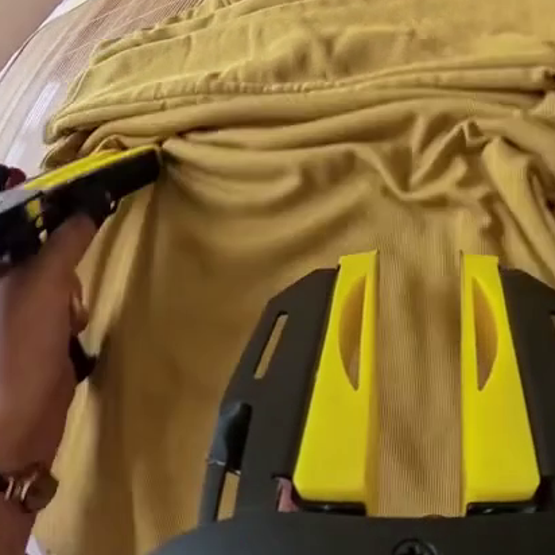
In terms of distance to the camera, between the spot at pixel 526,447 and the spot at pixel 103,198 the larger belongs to the spot at pixel 103,198.
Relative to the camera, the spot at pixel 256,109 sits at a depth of 10.4 inches.
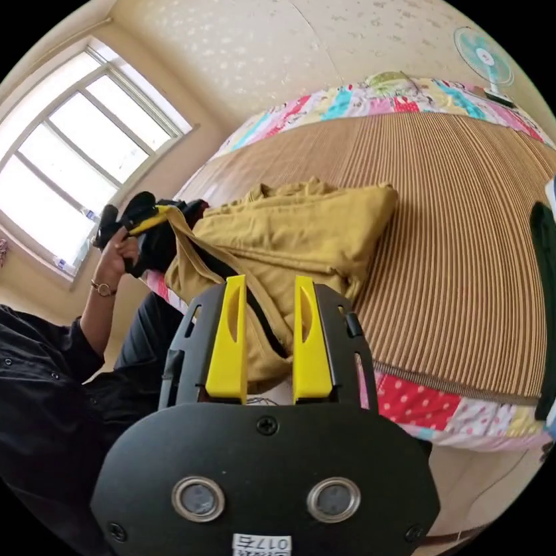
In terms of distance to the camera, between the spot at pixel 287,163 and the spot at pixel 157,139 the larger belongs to the spot at pixel 157,139.
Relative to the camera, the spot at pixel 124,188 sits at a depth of 48.9 inches.
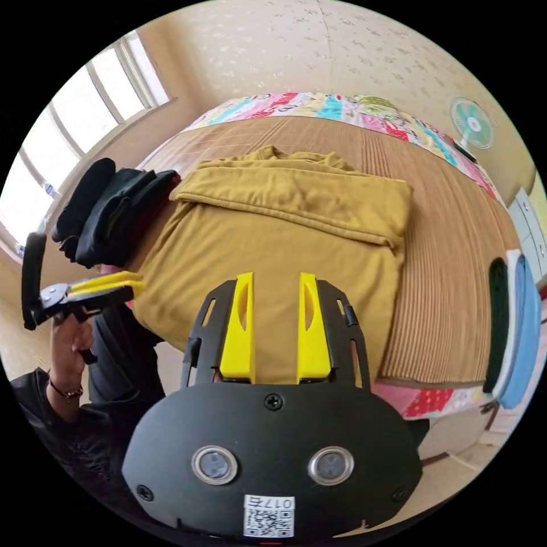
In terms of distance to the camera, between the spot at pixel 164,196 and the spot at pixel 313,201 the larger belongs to the spot at pixel 164,196.
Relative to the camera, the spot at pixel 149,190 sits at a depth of 11.8 inches.
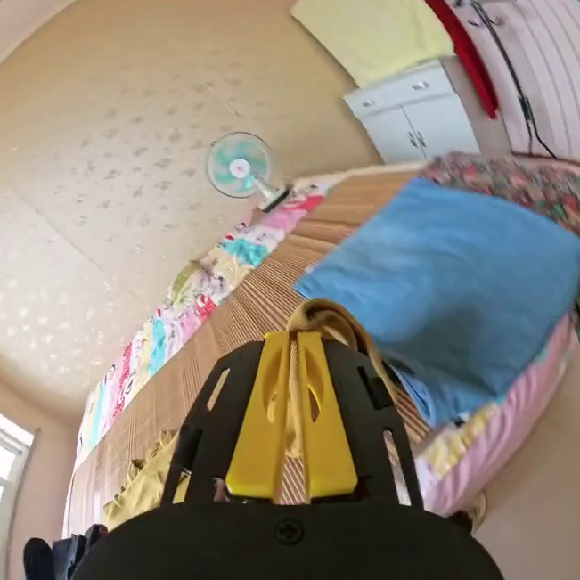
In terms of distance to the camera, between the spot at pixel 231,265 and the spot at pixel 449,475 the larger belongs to the spot at pixel 231,265.
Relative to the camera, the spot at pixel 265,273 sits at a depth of 36.0 inches.
